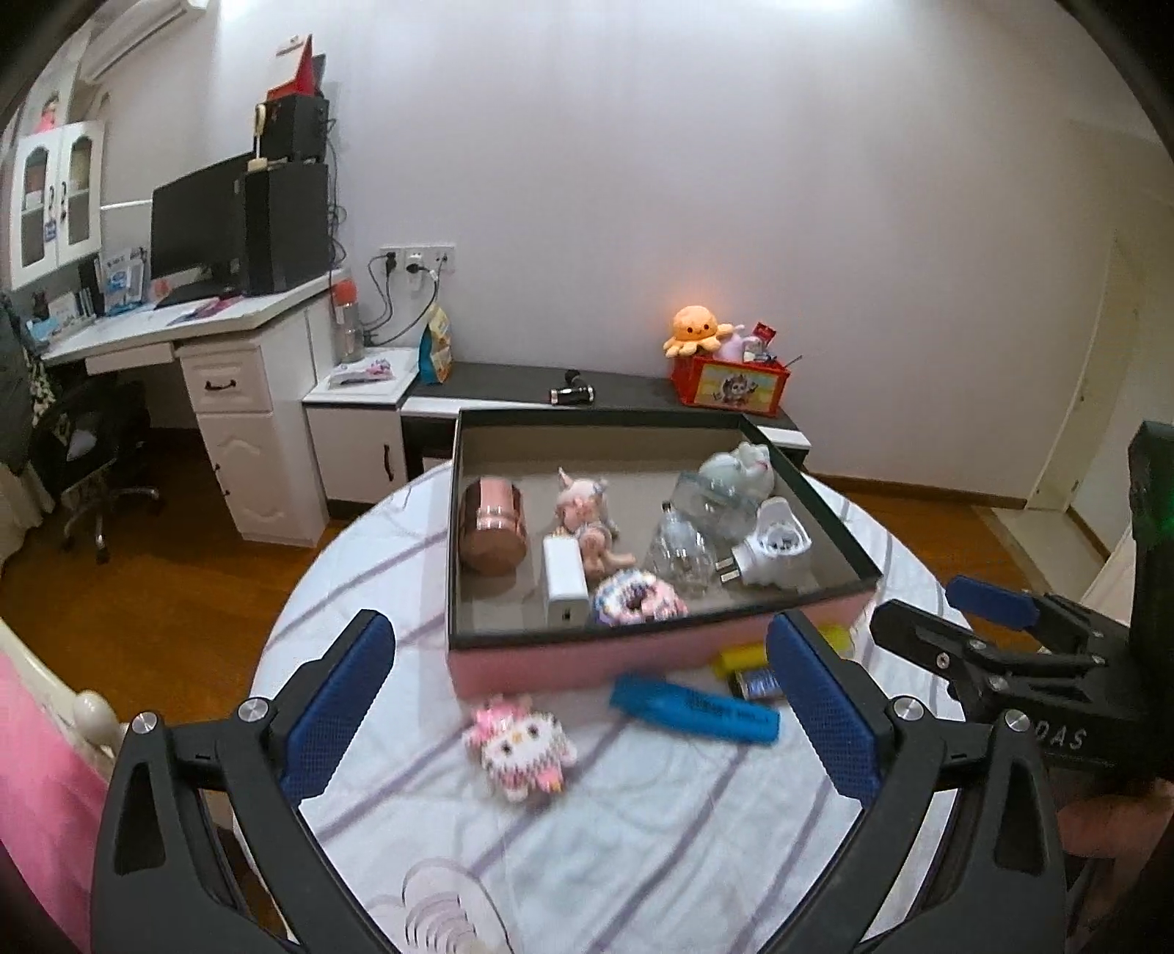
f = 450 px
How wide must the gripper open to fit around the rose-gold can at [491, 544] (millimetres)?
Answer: 42 mm wide.
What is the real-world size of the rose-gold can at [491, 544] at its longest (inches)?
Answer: around 2.6 in
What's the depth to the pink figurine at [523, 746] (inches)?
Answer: 7.3 in from the camera.
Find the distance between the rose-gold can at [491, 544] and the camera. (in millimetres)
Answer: I'd say 283 mm.
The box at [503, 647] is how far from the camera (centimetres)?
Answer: It's roughly 20.4 cm from the lens.
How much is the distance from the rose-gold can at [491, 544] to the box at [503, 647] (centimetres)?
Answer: ~9.0 cm
